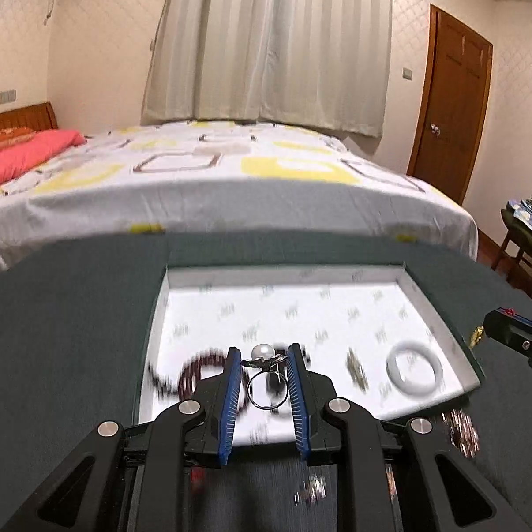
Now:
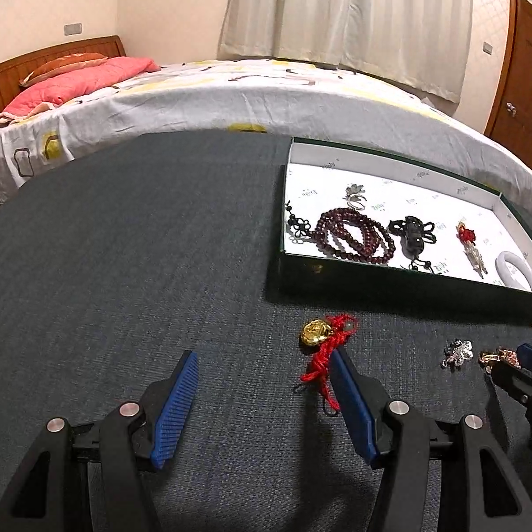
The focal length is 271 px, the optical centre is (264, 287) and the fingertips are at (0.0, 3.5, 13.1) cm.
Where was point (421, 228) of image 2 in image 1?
[284, 361]
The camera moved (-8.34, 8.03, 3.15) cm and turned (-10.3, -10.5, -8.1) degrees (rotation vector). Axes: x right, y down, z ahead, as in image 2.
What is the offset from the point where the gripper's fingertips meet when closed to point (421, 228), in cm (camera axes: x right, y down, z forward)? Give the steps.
Same point in image 1: (284, 361)
Lens distortion: too large to triangulate
Depth by eye ≈ 21.5 cm
Right of the camera ≈ 14.4 cm
Down from the camera ≈ -5.5 cm
Offset = (right, down, depth) - fingertips = (14.4, -5.5, 21.5) - (0.0, 3.5, 13.1) = (14.4, -9.0, 8.4) cm
Between the fingers? no
